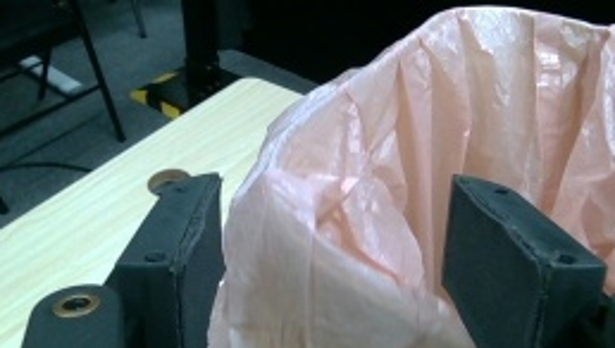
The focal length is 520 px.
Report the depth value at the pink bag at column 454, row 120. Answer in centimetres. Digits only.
20.9
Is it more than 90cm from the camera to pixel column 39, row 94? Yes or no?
Yes
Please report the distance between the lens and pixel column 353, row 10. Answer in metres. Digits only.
1.444
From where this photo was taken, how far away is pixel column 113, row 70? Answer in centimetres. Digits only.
199.0
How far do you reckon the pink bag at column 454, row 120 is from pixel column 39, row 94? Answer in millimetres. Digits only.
1894
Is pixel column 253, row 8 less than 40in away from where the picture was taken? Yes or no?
No
